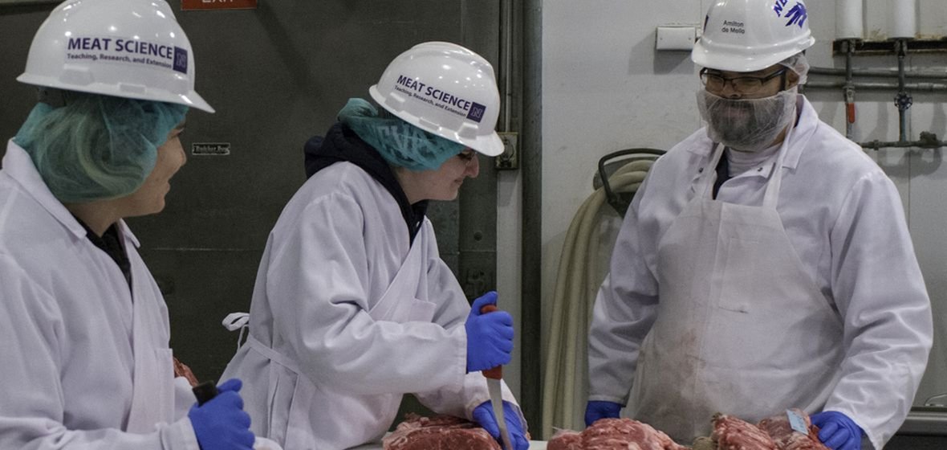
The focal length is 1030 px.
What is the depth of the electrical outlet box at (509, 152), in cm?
375.8
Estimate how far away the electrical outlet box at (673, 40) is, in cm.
369.1
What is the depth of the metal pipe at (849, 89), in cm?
363.9
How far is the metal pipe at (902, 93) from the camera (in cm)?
359.8
